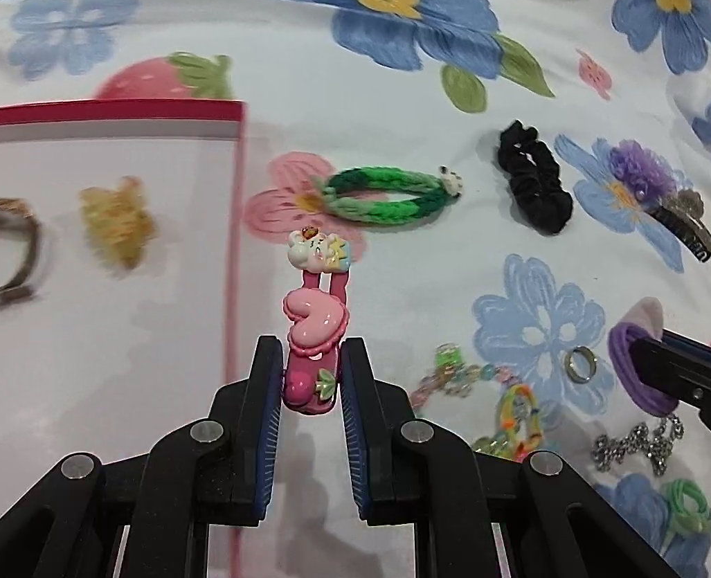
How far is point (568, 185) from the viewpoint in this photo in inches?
12.45

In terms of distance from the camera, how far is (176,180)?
0.223 meters

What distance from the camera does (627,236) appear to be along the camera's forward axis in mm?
302

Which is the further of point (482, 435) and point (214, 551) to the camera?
point (482, 435)

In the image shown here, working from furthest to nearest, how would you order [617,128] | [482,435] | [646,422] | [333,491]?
[617,128], [646,422], [482,435], [333,491]

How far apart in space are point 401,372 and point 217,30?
0.282 meters

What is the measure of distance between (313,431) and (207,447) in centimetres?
10.6

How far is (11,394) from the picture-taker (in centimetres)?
14.4

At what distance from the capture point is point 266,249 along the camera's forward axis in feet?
0.707

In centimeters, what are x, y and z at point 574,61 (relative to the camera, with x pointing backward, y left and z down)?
(-44.5, -29.3, -28.0)

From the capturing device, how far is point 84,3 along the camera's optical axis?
232 millimetres

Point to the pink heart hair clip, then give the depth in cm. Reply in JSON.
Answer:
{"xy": [313, 333], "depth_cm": 12.1}

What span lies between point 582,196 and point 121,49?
1.273ft

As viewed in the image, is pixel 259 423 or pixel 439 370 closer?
pixel 259 423

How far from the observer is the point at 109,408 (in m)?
0.157

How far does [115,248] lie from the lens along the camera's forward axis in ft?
0.585

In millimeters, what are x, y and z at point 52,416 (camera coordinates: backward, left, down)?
(-147, 129, 60)

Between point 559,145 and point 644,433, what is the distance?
0.256 meters
